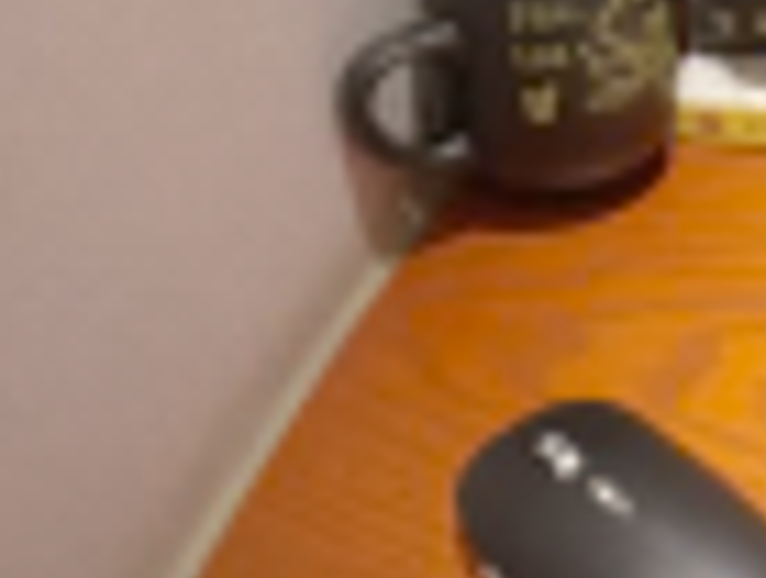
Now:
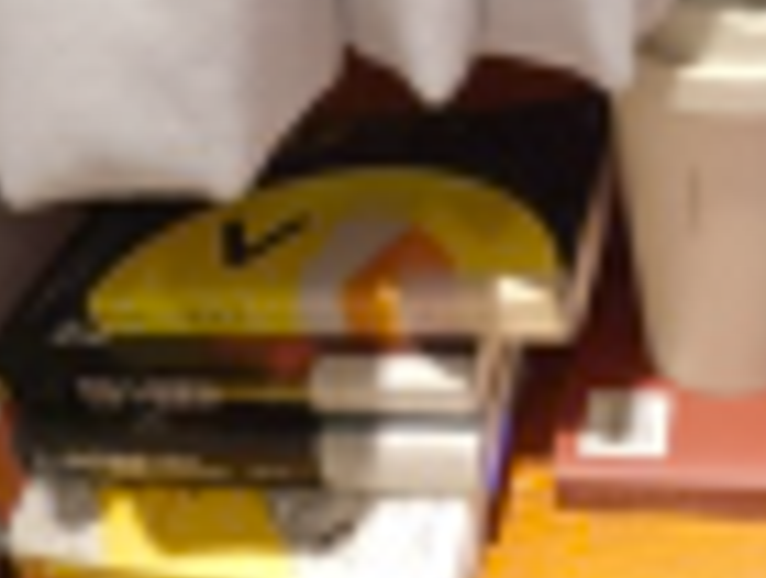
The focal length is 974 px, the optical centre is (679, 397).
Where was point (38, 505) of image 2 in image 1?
[708, 71]
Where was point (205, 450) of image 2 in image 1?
out of view
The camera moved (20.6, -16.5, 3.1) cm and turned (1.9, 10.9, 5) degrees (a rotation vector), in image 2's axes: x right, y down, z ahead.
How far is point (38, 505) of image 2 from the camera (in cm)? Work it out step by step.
In image 1: (708, 71)
Lens distortion: too large to triangulate
Depth by eye: about 35.4 cm
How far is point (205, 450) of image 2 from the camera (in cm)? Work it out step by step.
In image 1: out of view, so can't triangulate
Depth by eye: about 34.2 cm
